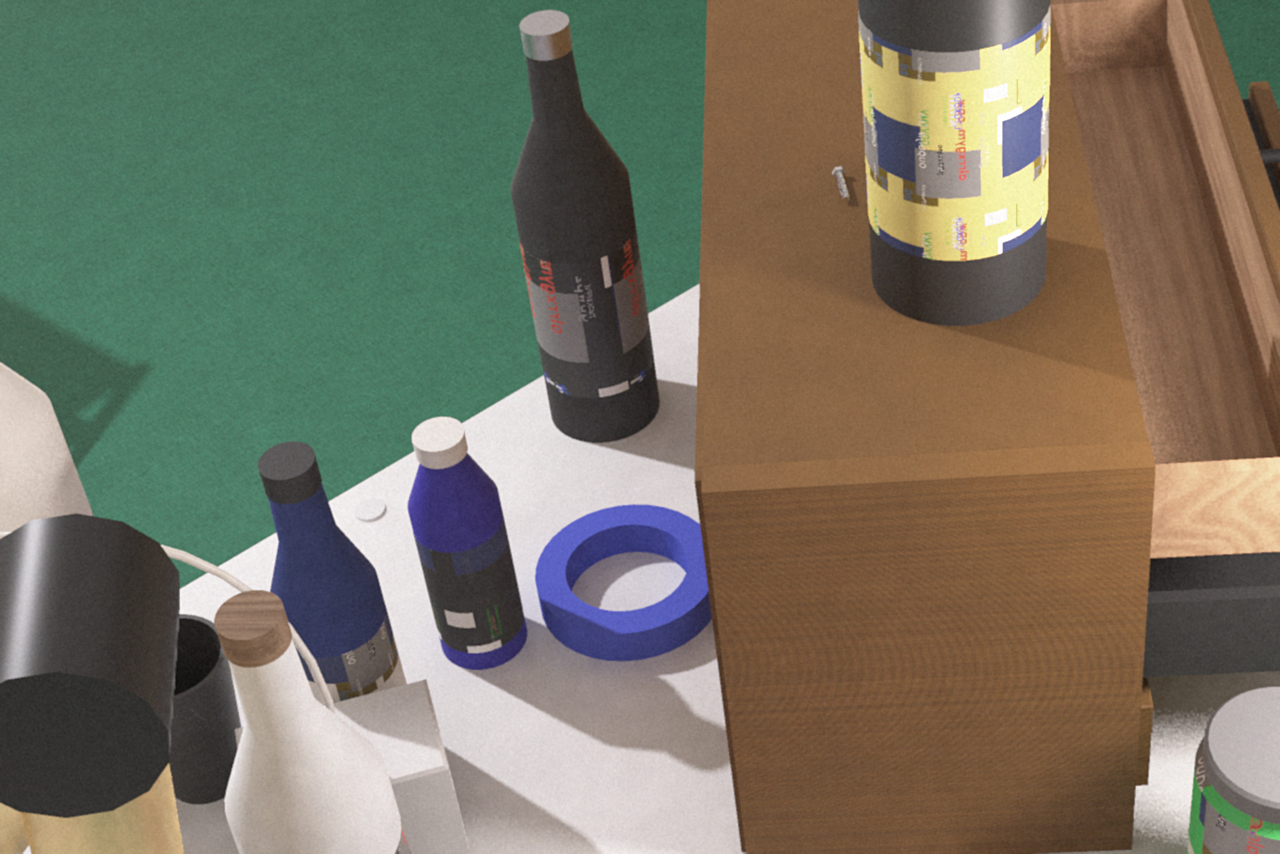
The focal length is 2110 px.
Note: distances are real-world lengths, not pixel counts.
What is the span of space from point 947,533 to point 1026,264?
147mm

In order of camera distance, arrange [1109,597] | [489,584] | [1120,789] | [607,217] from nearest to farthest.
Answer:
[1109,597], [1120,789], [489,584], [607,217]

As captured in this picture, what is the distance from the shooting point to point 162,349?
2.911 m

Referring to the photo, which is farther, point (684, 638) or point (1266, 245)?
point (684, 638)

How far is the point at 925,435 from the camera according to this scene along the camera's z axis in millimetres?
983

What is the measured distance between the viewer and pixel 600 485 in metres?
1.395

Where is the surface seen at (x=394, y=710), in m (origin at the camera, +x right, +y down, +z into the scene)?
(-0.133, 0.153, 1.141)

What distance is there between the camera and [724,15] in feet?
4.272

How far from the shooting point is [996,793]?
1.099 m

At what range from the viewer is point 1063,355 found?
101.7cm

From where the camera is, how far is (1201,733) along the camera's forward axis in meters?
1.180

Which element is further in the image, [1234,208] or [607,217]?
[607,217]

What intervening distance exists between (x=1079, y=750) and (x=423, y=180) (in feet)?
7.300

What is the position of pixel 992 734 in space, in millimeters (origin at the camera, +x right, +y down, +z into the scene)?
(179, 156, 1070)

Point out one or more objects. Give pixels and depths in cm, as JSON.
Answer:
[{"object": "bolt", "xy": [841, 182], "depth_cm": 114.1}]

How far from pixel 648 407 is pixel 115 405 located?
5.138 ft

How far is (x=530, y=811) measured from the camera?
1191 mm

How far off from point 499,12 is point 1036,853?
8.568 ft
